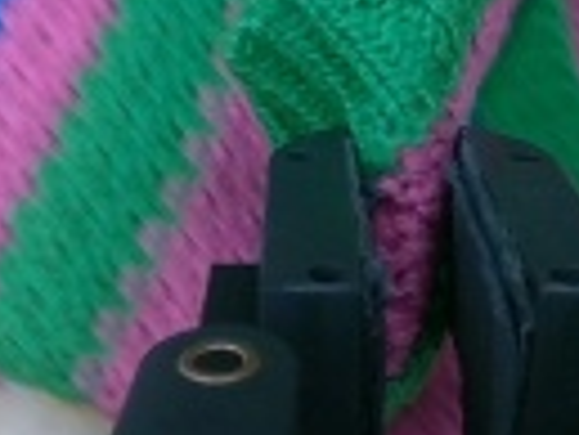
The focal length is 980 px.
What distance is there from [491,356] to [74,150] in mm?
62

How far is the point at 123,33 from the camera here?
13.3 cm

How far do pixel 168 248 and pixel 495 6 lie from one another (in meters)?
0.051

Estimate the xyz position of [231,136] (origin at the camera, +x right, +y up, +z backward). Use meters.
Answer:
(-0.007, 0.010, -0.126)

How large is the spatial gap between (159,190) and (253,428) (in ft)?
0.191

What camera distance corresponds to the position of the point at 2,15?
129 millimetres

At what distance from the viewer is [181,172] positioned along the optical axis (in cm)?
12.3

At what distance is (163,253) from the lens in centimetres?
12.0

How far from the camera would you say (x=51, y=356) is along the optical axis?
0.383 feet

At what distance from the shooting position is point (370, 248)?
0.090 metres

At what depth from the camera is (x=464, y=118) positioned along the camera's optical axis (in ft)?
0.375

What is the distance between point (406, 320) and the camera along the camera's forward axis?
10.2cm

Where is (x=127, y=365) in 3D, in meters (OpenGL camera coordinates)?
(-0.019, -0.018, -0.116)

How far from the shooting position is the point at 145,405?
0.232 ft

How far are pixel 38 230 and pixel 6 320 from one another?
1.1 cm

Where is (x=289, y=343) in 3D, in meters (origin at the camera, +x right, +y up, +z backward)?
(0.000, -0.010, -0.080)

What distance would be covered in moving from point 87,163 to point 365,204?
0.131 feet

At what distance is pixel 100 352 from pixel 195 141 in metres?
0.029
